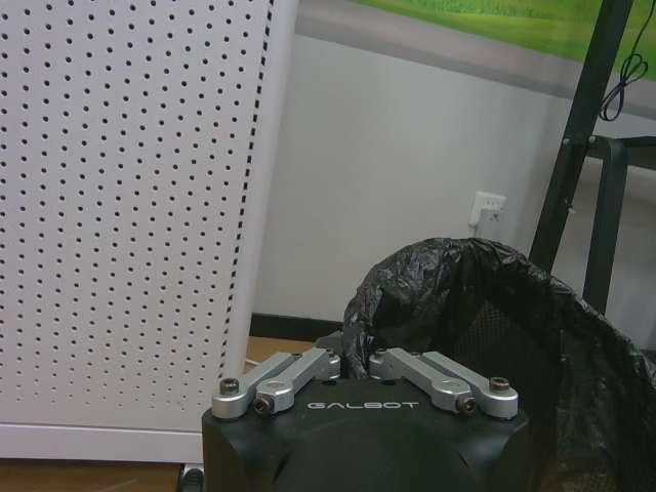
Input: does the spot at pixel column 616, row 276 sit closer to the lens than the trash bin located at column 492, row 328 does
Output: no
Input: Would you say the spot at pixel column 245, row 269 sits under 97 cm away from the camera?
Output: yes
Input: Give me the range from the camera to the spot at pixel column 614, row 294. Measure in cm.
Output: Approximately 112.4 cm.
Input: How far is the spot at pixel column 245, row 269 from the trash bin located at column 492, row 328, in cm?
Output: About 26.5 cm apart.
